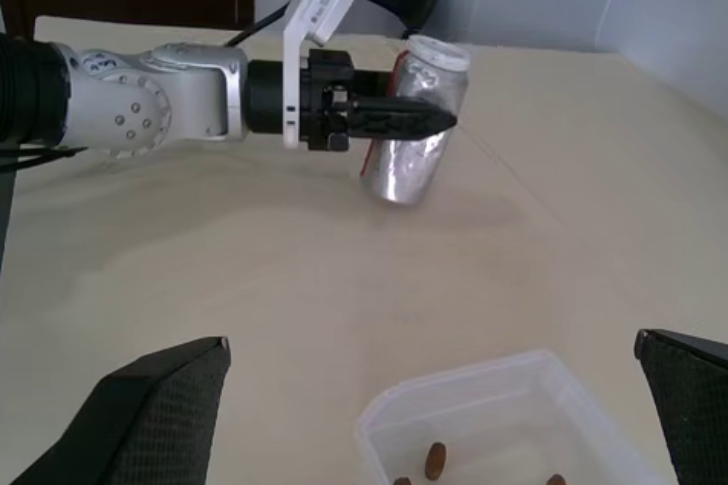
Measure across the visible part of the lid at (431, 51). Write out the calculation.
Physical size ≈ 4.3 cm
Endpoints: (407, 43), (469, 64)
Apparent size = √((469 - 407)² + (64 - 43)²) = 65 px
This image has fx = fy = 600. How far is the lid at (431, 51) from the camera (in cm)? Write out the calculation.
Depth = focal length × physical size / apparent size = 600 × 4.3 / 65 = 39.7 cm
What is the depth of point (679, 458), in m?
0.09
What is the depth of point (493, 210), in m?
0.50
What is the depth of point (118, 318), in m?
0.34
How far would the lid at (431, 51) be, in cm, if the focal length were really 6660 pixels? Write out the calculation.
Depth = focal length × physical size / apparent size = 6660 × 4.3 / 65 = 440.6 cm
